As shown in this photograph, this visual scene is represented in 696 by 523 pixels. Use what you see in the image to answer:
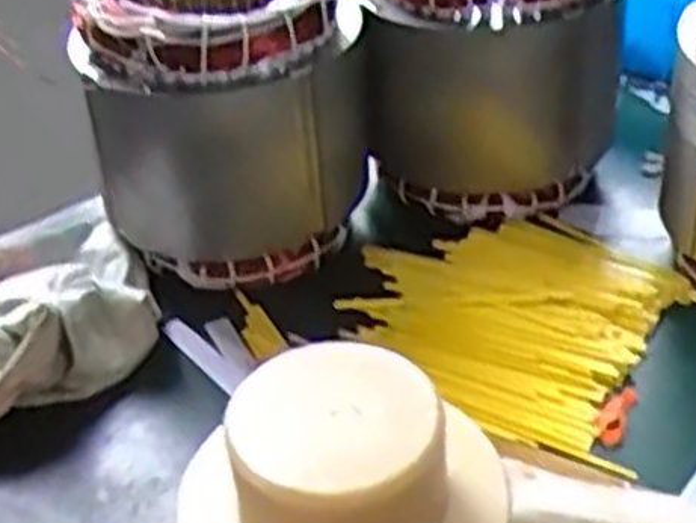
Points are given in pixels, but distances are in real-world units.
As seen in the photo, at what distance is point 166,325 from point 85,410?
0.212ft

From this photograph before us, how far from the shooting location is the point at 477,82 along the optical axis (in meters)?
0.614

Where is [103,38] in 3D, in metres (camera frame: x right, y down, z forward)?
(-0.129, -0.118, 0.573)

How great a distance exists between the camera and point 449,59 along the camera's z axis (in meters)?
0.612

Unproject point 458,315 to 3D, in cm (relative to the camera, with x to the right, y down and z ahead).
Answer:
(5.5, 2.7, 55.3)

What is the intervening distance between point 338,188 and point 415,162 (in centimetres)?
6.2

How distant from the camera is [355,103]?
1.992 ft

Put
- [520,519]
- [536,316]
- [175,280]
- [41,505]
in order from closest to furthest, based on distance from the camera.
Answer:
[520,519], [41,505], [536,316], [175,280]

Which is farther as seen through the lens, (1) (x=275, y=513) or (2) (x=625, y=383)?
(2) (x=625, y=383)

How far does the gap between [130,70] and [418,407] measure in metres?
0.297

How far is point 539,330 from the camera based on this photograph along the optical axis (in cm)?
55.6

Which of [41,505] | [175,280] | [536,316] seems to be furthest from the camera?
[175,280]

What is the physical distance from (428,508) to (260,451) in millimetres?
57

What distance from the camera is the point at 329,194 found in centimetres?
60.6

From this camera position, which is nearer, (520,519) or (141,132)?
(520,519)

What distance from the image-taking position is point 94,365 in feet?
1.815

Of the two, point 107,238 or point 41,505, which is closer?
point 41,505

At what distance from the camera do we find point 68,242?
650 mm

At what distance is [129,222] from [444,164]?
0.185 metres

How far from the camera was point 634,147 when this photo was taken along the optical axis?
0.715 metres

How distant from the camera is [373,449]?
1.133ft

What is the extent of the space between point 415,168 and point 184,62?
0.555 feet

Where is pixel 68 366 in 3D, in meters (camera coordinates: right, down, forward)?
(-0.140, 0.053, 0.545)
